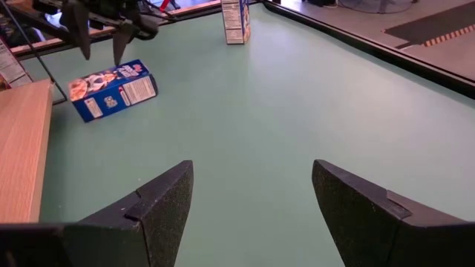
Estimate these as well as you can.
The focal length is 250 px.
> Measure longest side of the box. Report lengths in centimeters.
12
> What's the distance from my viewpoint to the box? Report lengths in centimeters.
37
